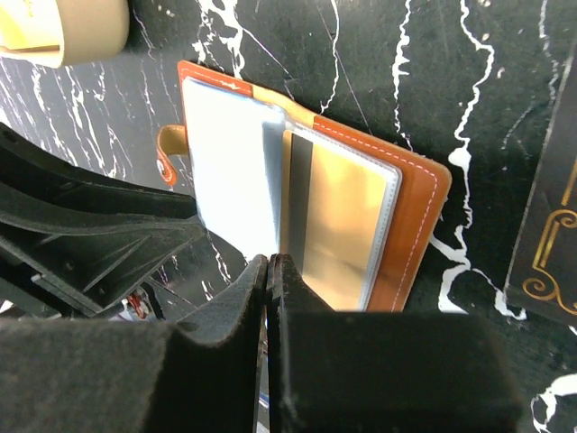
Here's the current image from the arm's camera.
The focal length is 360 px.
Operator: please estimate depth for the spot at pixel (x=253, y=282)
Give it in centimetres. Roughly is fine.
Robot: 11
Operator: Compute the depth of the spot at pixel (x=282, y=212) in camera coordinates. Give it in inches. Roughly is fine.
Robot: 7
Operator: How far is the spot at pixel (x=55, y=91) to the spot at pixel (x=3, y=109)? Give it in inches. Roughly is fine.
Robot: 12
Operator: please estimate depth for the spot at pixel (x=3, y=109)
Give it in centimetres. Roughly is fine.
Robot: 56
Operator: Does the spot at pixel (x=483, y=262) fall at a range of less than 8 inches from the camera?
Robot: Yes
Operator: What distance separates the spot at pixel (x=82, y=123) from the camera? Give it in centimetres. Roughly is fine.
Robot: 34
